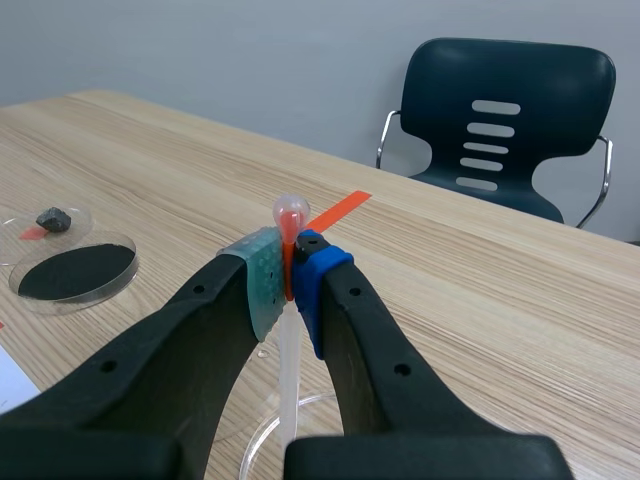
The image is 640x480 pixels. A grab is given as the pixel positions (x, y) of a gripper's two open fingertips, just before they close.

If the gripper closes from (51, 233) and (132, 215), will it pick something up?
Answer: No

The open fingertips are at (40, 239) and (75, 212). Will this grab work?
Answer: Yes

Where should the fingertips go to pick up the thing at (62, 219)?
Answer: [[11, 236], [96, 218]]

